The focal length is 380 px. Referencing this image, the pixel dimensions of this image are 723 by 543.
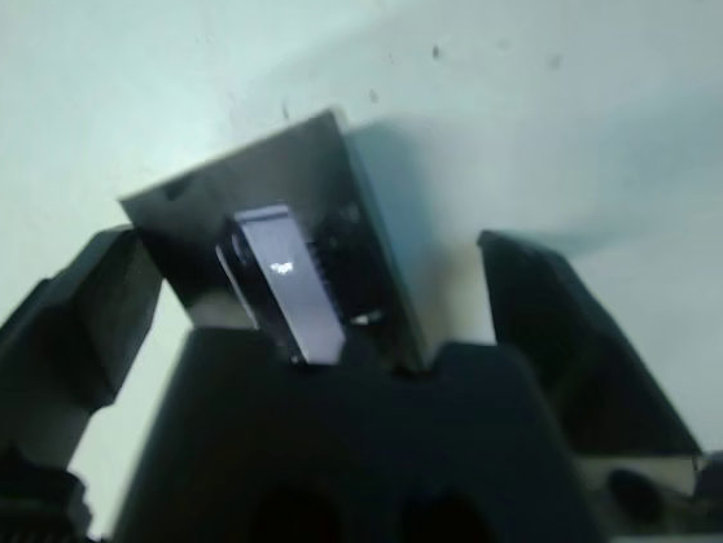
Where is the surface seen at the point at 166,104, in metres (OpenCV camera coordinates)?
(-0.065, -0.056, 0.122)

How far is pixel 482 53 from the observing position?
106mm

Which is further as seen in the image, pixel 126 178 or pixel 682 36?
pixel 126 178

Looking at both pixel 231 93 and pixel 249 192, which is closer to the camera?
pixel 249 192

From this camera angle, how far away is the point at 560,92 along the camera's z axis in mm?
106

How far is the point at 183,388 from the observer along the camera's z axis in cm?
5.0

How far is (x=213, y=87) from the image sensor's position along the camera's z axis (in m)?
0.118

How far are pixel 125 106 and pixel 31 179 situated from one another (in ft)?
0.171

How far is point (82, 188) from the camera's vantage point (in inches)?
5.27

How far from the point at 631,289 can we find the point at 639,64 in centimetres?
6.1

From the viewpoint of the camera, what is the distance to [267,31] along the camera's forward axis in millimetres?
112

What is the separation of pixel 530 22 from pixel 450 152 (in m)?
0.037

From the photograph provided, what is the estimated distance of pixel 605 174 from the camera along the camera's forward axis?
0.360ft

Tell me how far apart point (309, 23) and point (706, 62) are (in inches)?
4.15

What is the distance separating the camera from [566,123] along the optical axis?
108mm

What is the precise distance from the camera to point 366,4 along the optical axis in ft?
0.351

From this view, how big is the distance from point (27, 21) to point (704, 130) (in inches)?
8.33

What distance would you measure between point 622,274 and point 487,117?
60 mm

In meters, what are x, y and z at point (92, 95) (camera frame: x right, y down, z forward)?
(-0.093, -0.061, 0.124)

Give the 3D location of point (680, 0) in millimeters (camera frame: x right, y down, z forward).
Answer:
(80, -68, 96)

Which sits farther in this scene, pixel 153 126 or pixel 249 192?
pixel 153 126
